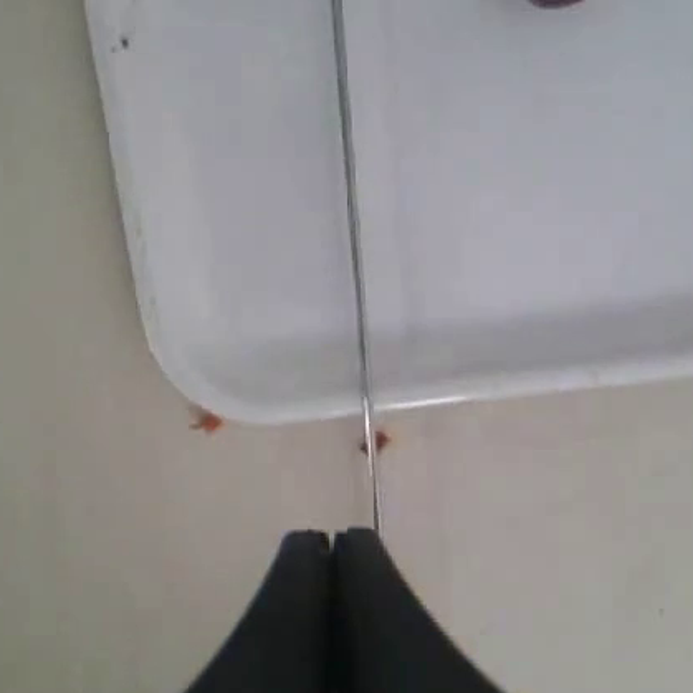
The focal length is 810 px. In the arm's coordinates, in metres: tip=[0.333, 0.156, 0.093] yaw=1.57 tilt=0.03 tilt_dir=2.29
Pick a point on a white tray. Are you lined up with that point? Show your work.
White tray: pixel (606, 199)
Spot straight below the gripper: (309, 363)
Offset right in the image: about 0.075 m
Offset up in the image: about 0.044 m
Image right, in the arm's axes = (cos(yaw), sin(yaw)) = (cos(1.57), sin(1.57)) = (0.001, 1.000)
Image up, in the arm's axes = (-sin(yaw), cos(yaw)) = (-1.000, 0.001)
Move = offset right * image right + offset up * image up = 0.075 * (0.001, 1.000) + 0.044 * (-1.000, 0.001) = (-0.044, 0.075) m
New position = tip + move = (0.333, 0.156) + (-0.044, 0.075) = (0.289, 0.231) m
Distance to move = sqrt((-0.044)^2 + 0.075^2) = 0.087 m
Lined up (within 0.02 m)? 0.087 >= 0.02, so no
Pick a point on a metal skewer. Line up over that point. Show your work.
Metal skewer: pixel (341, 57)
Spot straight below the gripper: (309, 363)
Offset right in the image: about 0.006 m
Offset up in the image: about 0.077 m
Image right, in the arm's axes = (cos(yaw), sin(yaw)) = (cos(1.57), sin(1.57)) = (0.001, 1.000)
Image up, in the arm's axes = (-sin(yaw), cos(yaw)) = (-1.000, 0.001)
Move = offset right * image right + offset up * image up = 0.006 * (0.001, 1.000) + 0.077 * (-1.000, 0.001) = (-0.077, 0.006) m
New position = tip + move = (0.333, 0.156) + (-0.077, 0.006) = (0.256, 0.162) m
Distance to move = sqrt((-0.077)^2 + 0.006^2) = 0.077 m
Lined up before the move (within 0.02 m)? 0.077 >= 0.02, so no
